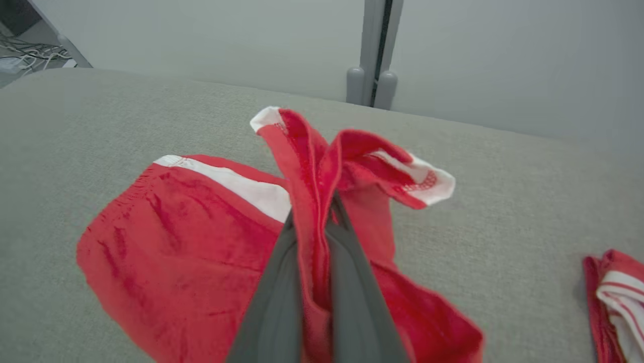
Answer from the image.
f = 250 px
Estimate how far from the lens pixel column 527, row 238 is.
About 19.6 cm.
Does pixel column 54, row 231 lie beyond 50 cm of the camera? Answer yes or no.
No.
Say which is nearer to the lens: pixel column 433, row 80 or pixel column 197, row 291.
Pixel column 197, row 291.
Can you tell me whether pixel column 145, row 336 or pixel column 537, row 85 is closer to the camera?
Pixel column 145, row 336.
